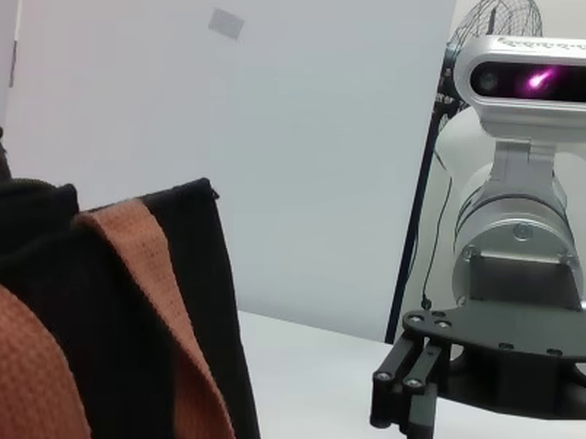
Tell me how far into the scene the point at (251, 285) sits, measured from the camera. 86.9 centimetres.
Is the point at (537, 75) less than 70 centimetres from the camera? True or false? True.
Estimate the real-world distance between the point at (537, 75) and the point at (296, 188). 47.1 centimetres.
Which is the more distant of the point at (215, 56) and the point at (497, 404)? The point at (215, 56).
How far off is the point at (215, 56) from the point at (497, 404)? 59.2 centimetres.
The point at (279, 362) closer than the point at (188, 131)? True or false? True.
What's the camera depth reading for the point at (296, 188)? 84.3 centimetres.
